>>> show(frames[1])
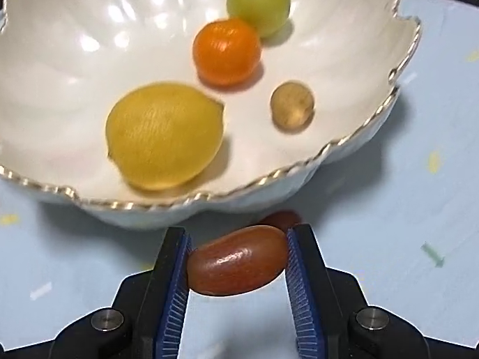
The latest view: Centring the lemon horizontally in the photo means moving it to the right.
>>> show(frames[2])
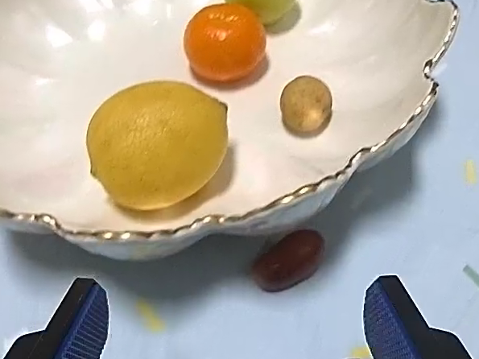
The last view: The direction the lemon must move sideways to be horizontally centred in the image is right.
